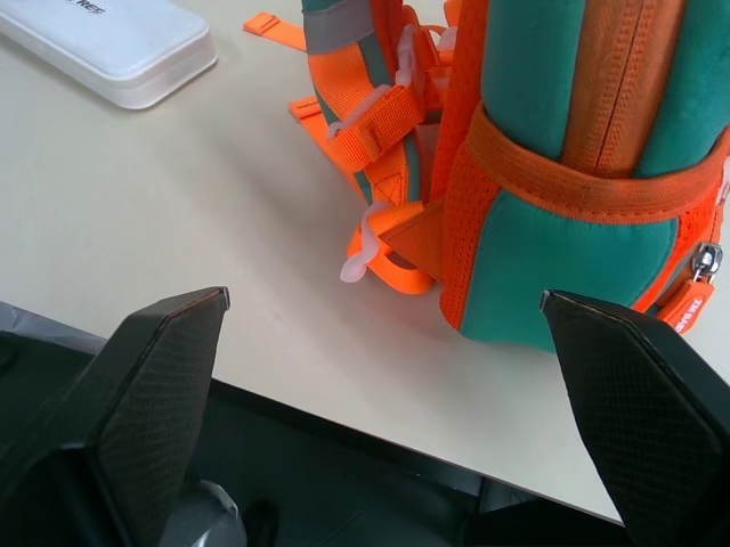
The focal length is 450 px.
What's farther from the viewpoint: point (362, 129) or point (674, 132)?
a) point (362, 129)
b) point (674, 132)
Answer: a
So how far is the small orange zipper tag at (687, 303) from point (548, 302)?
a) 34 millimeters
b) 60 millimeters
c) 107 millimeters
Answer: c
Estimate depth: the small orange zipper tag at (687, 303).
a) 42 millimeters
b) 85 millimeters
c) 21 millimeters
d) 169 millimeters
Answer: d
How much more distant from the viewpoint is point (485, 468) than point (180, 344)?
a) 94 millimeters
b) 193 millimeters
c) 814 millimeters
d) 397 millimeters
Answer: a
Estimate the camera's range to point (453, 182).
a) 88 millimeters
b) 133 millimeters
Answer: b
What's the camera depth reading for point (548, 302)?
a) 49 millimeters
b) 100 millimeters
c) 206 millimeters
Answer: b
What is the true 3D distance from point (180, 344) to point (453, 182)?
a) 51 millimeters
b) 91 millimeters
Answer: b
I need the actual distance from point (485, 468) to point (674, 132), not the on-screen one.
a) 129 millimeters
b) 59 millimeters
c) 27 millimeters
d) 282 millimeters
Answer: a
